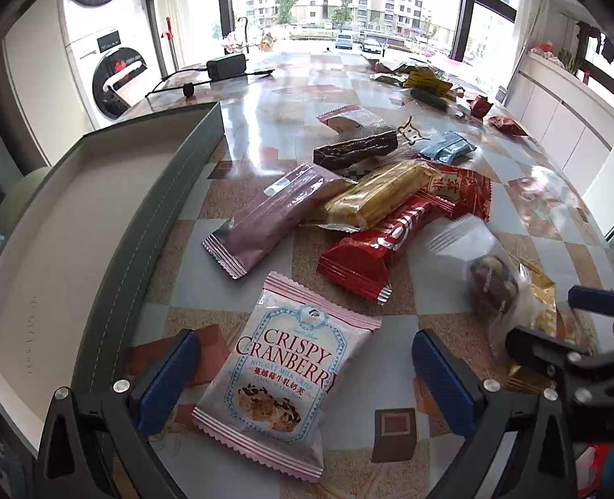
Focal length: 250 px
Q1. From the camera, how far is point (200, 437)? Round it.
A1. 8 cm

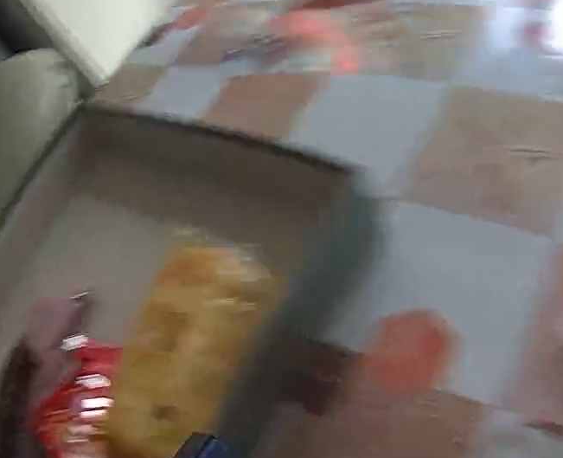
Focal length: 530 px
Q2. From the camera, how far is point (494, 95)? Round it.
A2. 21 cm

